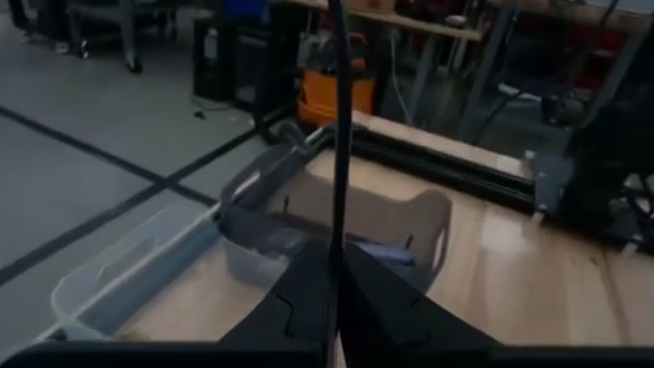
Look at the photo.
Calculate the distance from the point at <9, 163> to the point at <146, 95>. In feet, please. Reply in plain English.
The point at <9, 163> and the point at <146, 95> sit about 3.7 feet from each other.

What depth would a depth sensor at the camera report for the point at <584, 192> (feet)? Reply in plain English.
The distance between the lens and the point at <584, 192> is 1.8 feet.

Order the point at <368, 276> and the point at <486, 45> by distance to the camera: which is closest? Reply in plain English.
Of the point at <368, 276> and the point at <486, 45>, nearest the camera position is the point at <368, 276>.

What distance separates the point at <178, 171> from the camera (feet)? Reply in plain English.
From the viewpoint of this photo, the point at <178, 171> is 7.0 feet away.

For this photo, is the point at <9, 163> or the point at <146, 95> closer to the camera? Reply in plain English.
Between the point at <9, 163> and the point at <146, 95>, the lens is nearest to the point at <9, 163>.

